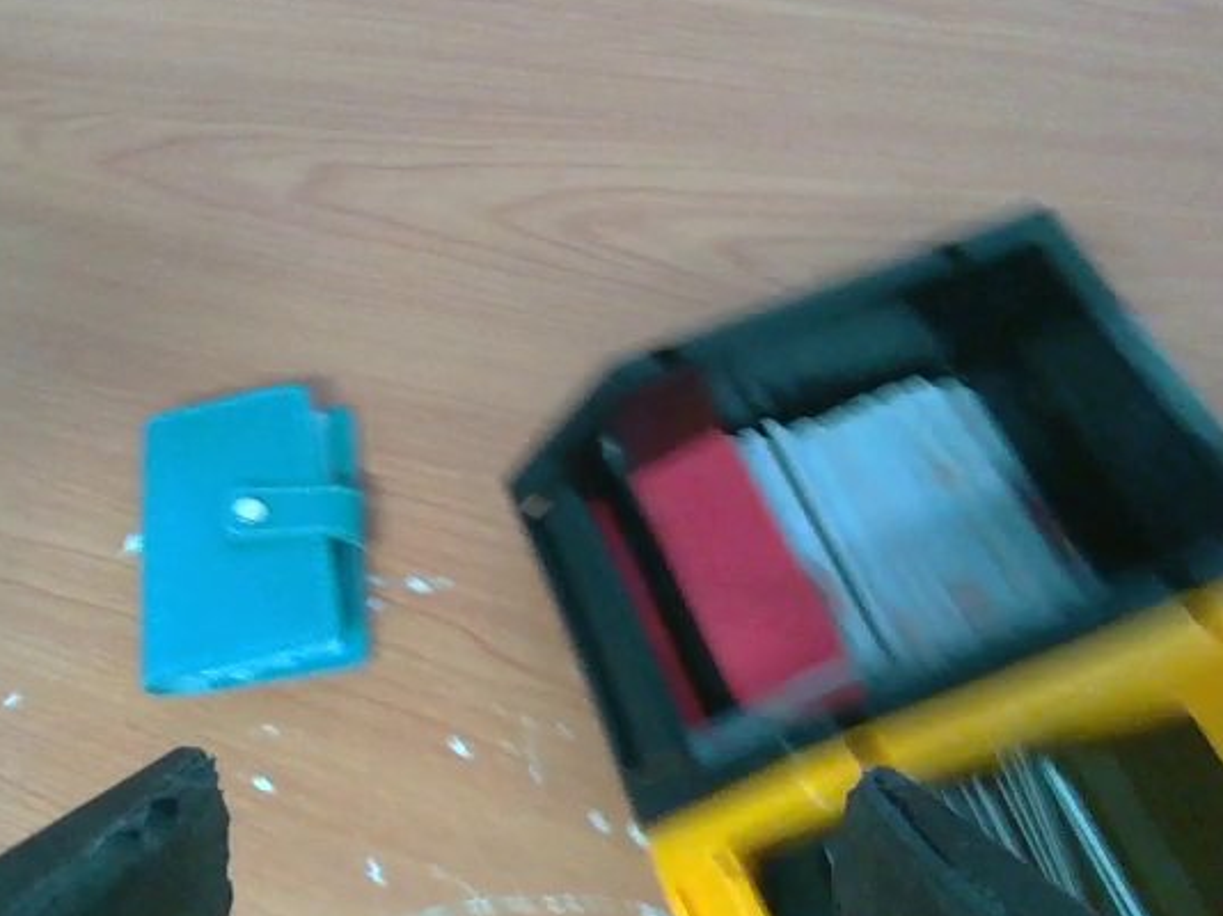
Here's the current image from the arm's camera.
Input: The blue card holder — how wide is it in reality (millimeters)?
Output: 78
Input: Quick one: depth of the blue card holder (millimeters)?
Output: 325
